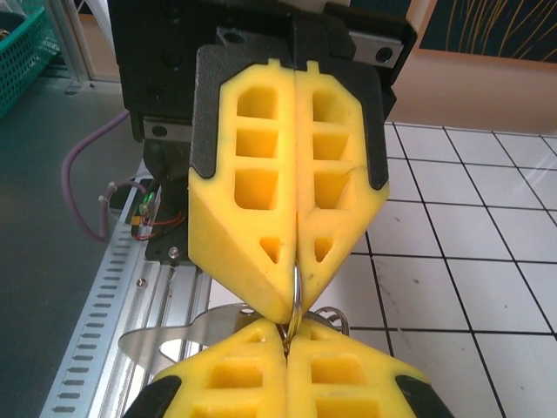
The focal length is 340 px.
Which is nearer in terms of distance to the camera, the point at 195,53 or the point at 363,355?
the point at 363,355

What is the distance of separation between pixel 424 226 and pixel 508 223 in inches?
5.41

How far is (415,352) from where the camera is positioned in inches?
14.37

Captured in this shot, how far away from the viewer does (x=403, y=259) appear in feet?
1.456

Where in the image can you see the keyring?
[296, 292]

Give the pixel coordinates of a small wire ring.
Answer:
[335, 318]

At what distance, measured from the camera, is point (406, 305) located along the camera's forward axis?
0.401m

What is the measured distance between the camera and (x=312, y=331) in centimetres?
8.2

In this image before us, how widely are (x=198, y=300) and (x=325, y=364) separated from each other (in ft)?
1.087

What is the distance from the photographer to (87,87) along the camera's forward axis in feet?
2.071

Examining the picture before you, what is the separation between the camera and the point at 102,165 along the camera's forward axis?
1.652 feet

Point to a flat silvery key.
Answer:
[170, 334]

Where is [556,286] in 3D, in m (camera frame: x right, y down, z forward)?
(0.358, 0.095, 0.438)

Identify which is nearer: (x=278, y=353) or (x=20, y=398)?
(x=278, y=353)

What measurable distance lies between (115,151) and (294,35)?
498mm

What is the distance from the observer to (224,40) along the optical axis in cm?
10.1

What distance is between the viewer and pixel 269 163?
0.084 m

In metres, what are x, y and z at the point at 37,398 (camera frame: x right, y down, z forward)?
(-0.215, 0.166, 0.305)

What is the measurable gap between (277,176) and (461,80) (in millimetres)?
725

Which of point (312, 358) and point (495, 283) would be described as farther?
point (495, 283)
